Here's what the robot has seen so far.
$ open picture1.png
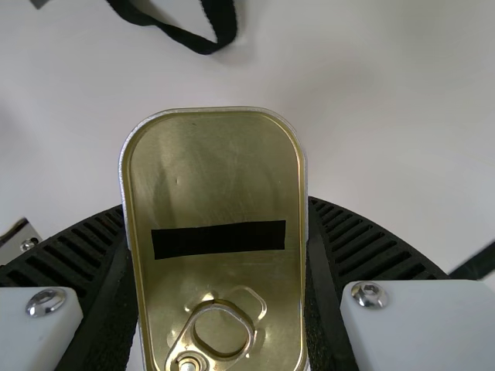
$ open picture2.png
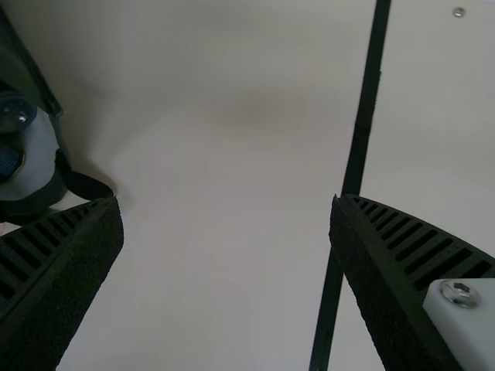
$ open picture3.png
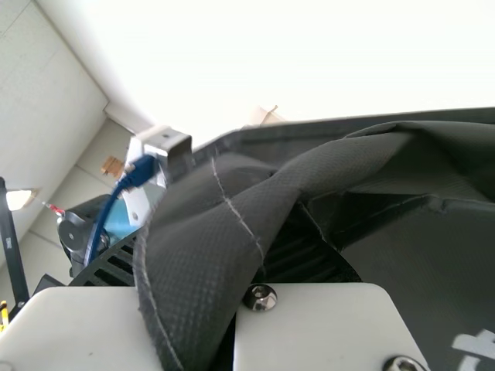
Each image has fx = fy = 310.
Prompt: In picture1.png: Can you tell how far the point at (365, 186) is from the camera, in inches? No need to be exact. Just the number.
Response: 9

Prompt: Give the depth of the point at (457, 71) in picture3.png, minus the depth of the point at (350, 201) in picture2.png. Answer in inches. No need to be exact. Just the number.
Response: 16

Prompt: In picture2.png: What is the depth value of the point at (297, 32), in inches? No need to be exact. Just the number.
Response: 15

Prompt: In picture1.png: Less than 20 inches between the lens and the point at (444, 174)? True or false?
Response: True

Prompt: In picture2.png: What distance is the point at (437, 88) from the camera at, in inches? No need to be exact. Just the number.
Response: 14

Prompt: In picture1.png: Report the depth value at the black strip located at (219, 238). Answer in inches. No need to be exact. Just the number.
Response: 4

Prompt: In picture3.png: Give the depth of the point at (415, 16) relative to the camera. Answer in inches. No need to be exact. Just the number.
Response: 19

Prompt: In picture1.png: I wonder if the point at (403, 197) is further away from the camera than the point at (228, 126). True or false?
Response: True

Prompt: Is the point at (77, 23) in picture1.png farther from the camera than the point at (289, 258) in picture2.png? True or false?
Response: False

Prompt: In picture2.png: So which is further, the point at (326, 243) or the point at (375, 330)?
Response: point at (326, 243)

